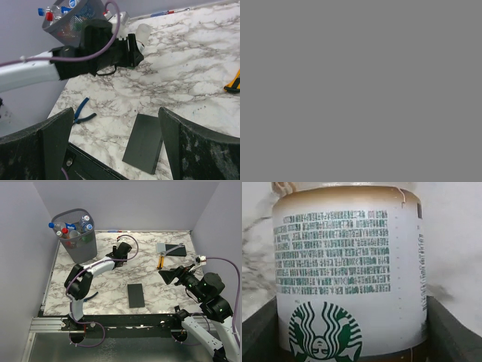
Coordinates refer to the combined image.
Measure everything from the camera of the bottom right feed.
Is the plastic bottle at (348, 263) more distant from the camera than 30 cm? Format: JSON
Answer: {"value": false}
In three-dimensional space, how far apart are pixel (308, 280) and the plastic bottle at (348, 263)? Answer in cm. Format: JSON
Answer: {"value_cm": 1.3}
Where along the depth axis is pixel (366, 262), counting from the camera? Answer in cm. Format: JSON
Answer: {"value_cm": 10.5}
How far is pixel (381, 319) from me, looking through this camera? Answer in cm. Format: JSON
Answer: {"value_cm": 10.6}
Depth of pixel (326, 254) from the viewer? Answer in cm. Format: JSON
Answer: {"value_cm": 10.4}
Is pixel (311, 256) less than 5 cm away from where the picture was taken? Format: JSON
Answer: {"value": false}
